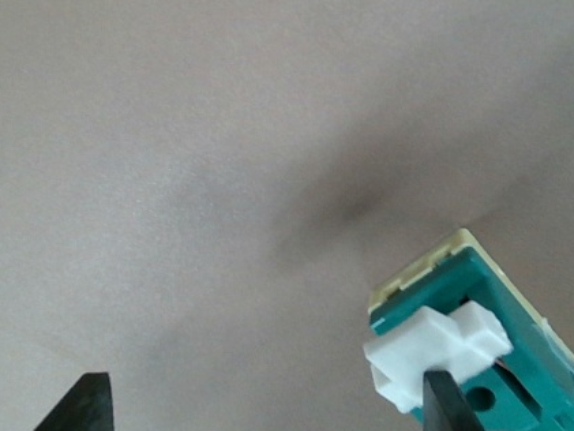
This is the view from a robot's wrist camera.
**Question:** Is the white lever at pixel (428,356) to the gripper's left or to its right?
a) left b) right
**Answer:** b)

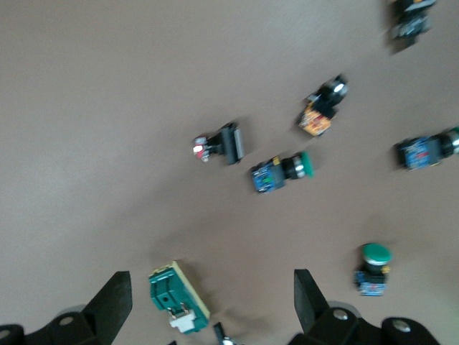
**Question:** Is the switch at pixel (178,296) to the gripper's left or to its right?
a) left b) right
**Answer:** a)

